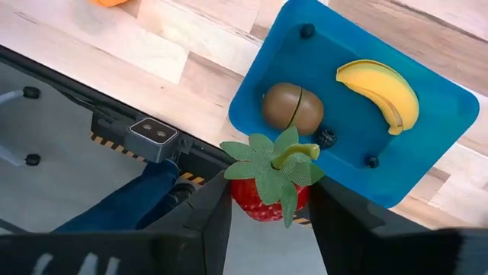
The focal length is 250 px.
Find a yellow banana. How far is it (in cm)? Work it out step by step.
Pixel: (367, 76)
Edges: (353, 62), (414, 123)
Size in pixels = √((414 - 353)² + (123 - 62)²) = 86 px
True size ≈ 8.6 cm
Depth = focal length · true size / size in pixels = 250 · 8.6 / 86 = 25.0 cm
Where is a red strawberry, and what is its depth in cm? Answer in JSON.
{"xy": [264, 213], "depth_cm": 9.3}
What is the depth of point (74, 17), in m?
0.292
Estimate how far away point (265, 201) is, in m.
0.089
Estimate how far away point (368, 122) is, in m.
0.279
